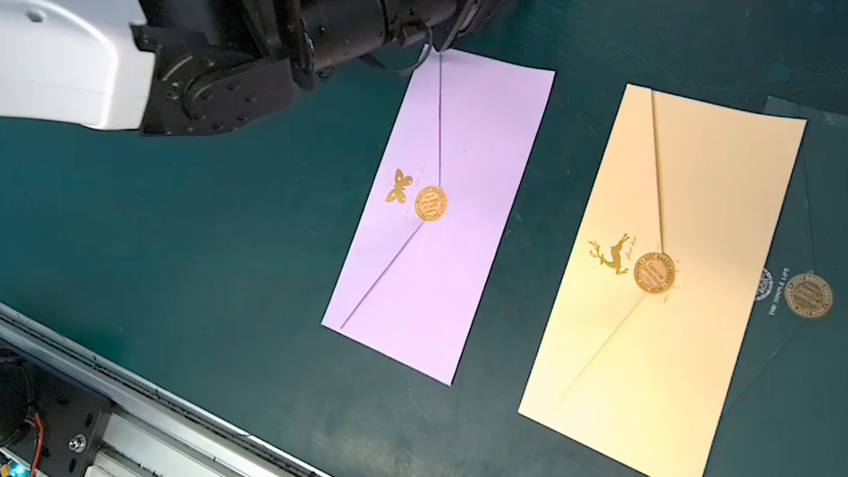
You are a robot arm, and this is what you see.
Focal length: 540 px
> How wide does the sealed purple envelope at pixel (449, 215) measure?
10.8 cm
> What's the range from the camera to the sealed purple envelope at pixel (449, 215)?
39.5 cm
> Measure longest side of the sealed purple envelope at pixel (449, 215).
22.1 cm
